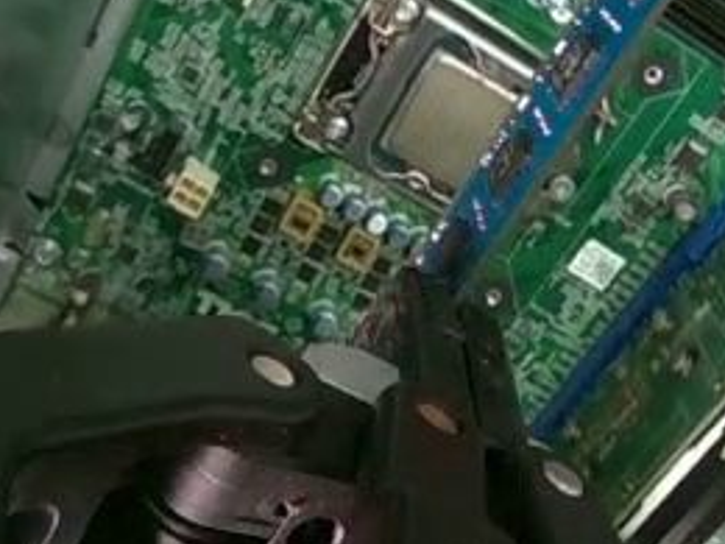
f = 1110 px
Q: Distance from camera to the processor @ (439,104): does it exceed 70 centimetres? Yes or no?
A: No.
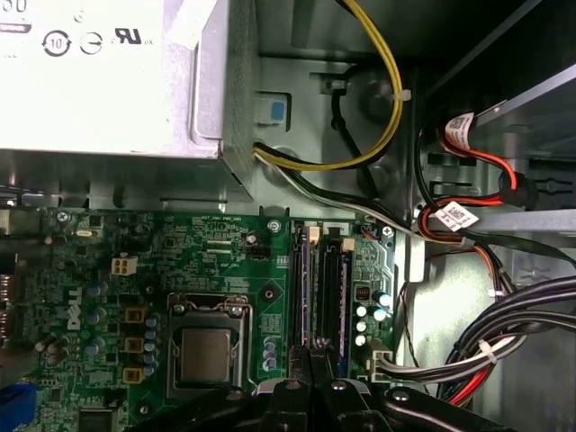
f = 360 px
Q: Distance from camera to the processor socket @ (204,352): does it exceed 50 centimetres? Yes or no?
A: No.
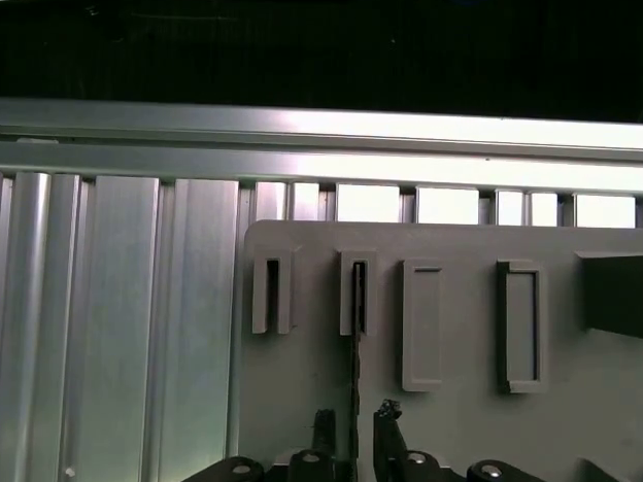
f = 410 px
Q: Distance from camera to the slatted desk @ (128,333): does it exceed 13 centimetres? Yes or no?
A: Yes.
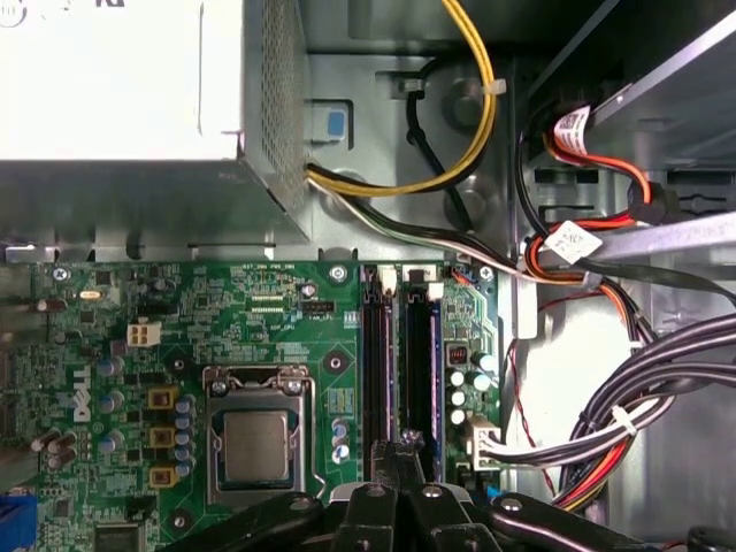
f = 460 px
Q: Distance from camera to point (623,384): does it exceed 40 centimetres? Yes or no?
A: No.
